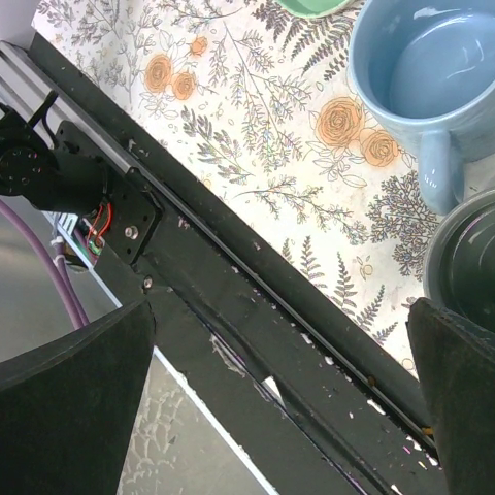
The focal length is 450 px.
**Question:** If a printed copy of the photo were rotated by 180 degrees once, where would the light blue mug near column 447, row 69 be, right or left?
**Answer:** left

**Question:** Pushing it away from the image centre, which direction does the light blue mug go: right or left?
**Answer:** right

